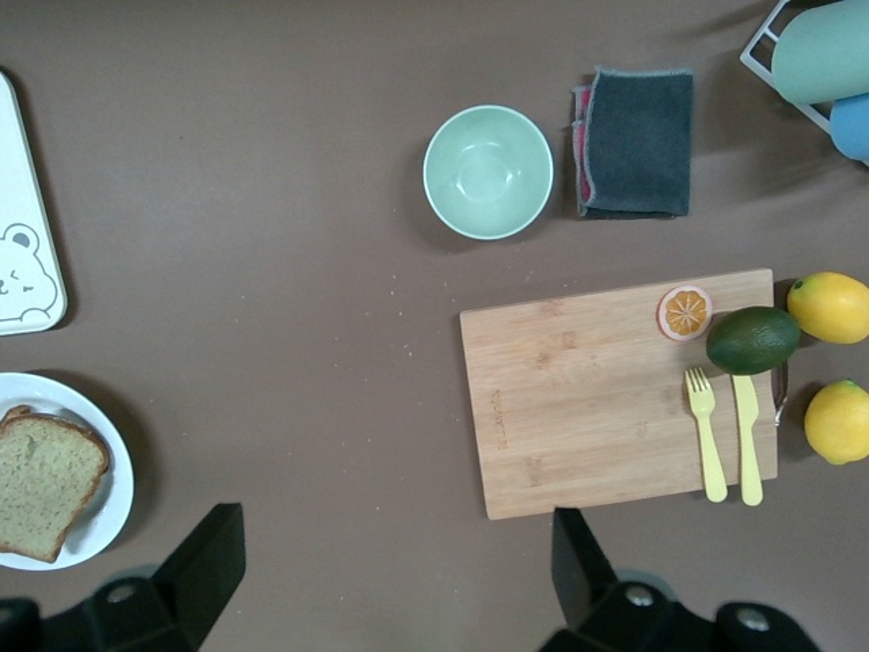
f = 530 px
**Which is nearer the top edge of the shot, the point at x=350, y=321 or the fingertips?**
the point at x=350, y=321

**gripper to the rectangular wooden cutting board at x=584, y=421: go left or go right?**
right

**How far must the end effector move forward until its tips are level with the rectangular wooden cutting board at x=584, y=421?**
roughly 39.8 cm

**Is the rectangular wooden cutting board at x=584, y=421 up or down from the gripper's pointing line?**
down

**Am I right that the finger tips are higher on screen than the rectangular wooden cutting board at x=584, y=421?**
no

